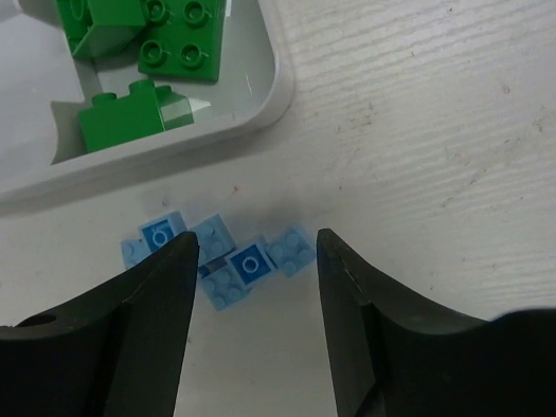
> Estimate depth: the light-blue block seen at (291, 251).
1. 17 cm
2. 8 cm
3. 34 cm
1.
> Say the depth of the white tray.
1. 12 cm
2. 19 cm
3. 29 cm
4. 8 cm
2.
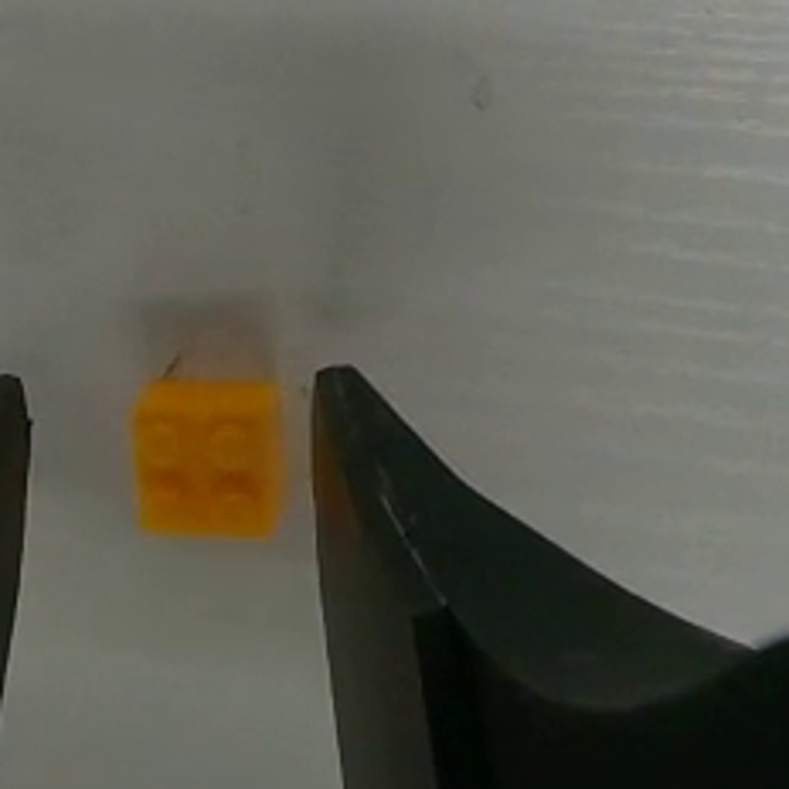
> Estimate depth: the tiny orange cube.
1. 39 cm
2. 16 cm
3. 25 cm
2.
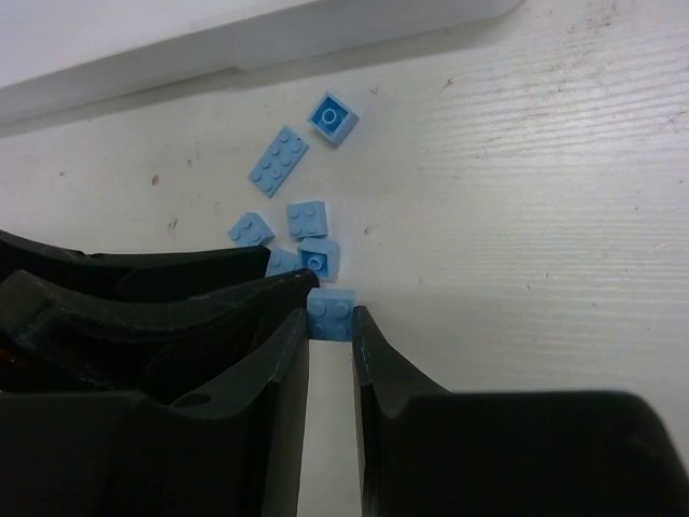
> Estimate depth: the light-blue block seen at (287, 148).
1. 89 cm
2. 20 cm
3. 42 cm
4. 10 cm
2.
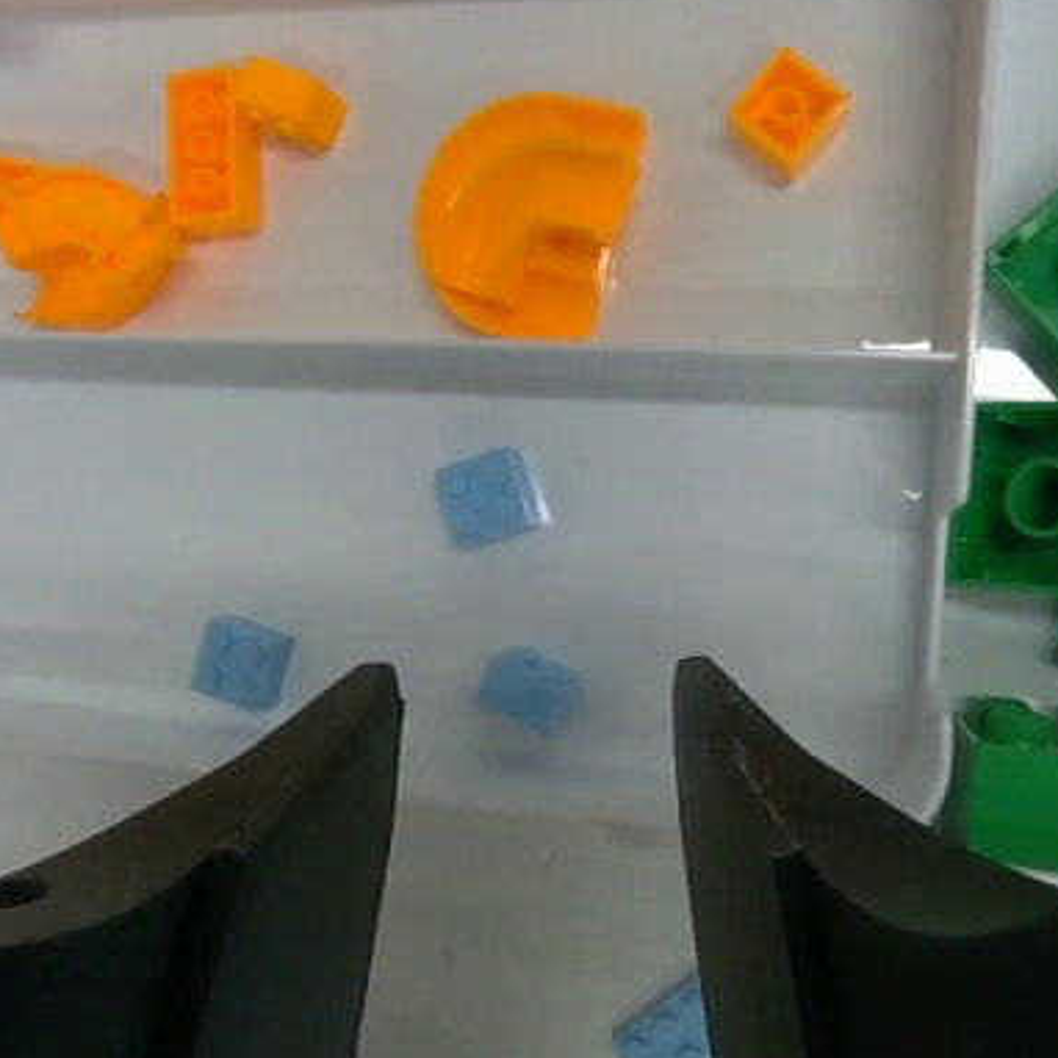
> Estimate depth: the light-blue block seen at (245, 657).
1. 22 cm
2. 93 cm
3. 188 cm
4. 45 cm
1.
